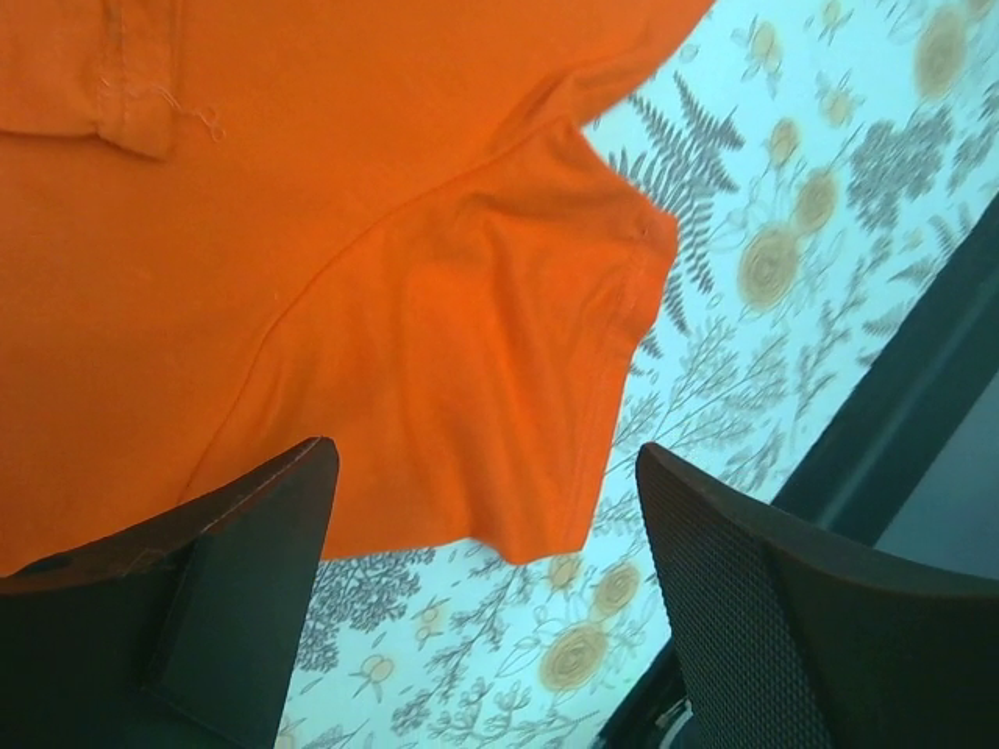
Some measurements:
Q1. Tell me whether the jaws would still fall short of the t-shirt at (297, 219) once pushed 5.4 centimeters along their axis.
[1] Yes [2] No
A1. 1

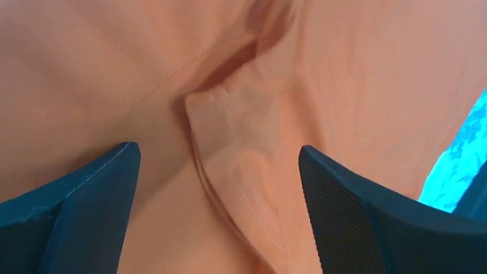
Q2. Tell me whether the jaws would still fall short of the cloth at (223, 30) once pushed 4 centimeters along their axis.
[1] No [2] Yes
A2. 2

